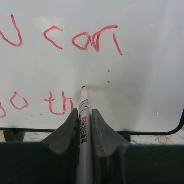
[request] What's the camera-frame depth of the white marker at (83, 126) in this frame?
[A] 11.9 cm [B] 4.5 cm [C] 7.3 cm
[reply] [A] 11.9 cm
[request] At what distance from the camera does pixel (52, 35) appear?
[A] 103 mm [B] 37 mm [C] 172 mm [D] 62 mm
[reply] [C] 172 mm
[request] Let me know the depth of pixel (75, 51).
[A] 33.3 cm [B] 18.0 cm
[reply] [B] 18.0 cm
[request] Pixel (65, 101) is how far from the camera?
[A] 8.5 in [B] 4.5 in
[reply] [A] 8.5 in
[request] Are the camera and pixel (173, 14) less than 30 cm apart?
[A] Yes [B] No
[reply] [A] Yes
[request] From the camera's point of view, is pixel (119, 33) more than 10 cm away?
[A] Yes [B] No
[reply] [A] Yes
